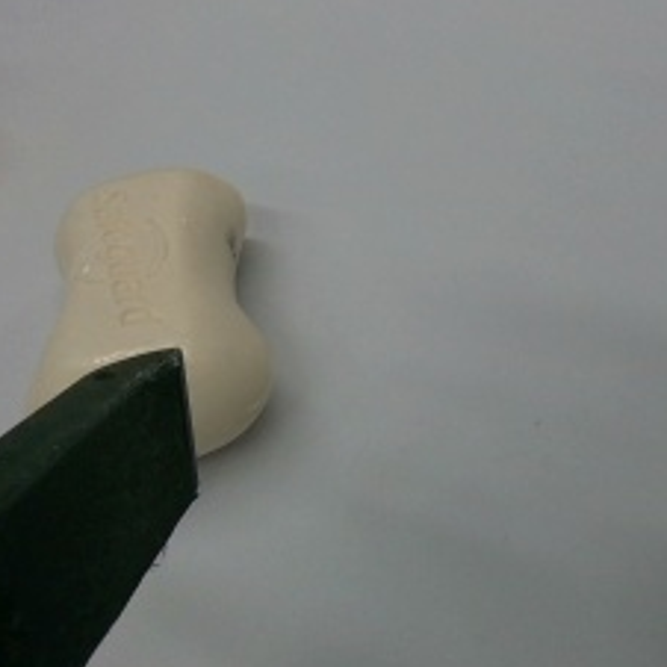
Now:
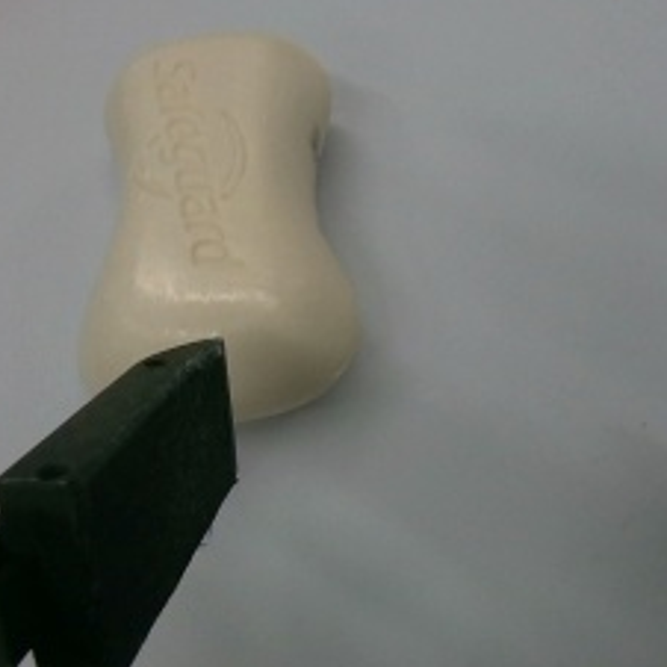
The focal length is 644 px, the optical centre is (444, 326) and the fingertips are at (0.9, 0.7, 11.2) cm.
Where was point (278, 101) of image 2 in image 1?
[197, 210]
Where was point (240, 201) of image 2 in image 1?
[162, 278]
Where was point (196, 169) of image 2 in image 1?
[125, 261]
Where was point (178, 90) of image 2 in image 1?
[112, 210]
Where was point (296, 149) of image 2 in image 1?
[213, 242]
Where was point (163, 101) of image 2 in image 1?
[100, 220]
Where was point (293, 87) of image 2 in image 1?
[210, 199]
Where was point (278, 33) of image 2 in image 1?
[201, 169]
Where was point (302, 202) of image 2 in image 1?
[218, 278]
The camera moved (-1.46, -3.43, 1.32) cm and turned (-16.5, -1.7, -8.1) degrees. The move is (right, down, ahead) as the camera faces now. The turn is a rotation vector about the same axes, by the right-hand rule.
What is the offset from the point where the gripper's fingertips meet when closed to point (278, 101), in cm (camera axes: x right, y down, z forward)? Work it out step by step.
Match in image 1: (197, 210)
Lens distortion: small
With the camera's turn undone = (197, 210) rotated by (16.5, 1.7, 8.1) degrees = (228, -32)
Shift in y = -32 - 101 = -133 px
Pixels from centre = -32 - 326 = -358 px
Depth = (focal length * move down - pixels from centre * move ahead) / shift = (644 * (-3.43) - (-358) * 1.32) / (-133) = (-2208.92 - (-472.56)) / (-133) = -1736.36 / (-133) = 13.1 cm
Right of the camera = (x - centre x) * depth / focal length = (278 - 444) * 13.1 / 644 = -3.4 cm
Down from the camera = (y - centre y) * depth / focal length = (101 - 326) * 13.1 / 644 = -4.6 cm
Offset = (right, down, depth) - fingertips = (-3.4, -4.6, 13.1) - (0.9, 0.7, 11.2) = (-4.3, -5.3, 1.9) cm
Is that point where the fingertips would close? no
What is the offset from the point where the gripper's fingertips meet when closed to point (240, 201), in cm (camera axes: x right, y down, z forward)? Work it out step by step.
Match in image 1: (162, 278)
Lens distortion: small
With the camera's turn undone = (162, 278) rotated by (16.5, 1.7, 8.1) degrees = (188, 42)
Shift in y = 42 - 201 = -159 px
Pixels from centre = 42 - 326 = -284 px
Depth = (focal length * move down - pixels from centre * move ahead) / shift = (644 * (-3.43) - (-284) * 1.32) / (-159) = (-2208.92 - (-374.88)) / (-159) = -1834.04 / (-159) = 11.5 cm
Right of the camera = (x - centre x) * depth / focal length = (240 - 444) * 11.5 / 644 = -3.6 cm
Down from the camera = (y - centre y) * depth / focal length = (201 - 326) * 11.5 / 644 = -2.2 cm
Offset = (right, down, depth) - fingertips = (-3.6, -2.2, 11.5) - (0.9, 0.7, 11.2) = (-4.5, -2.9, 0.3) cm
Is that point where the fingertips would close? no
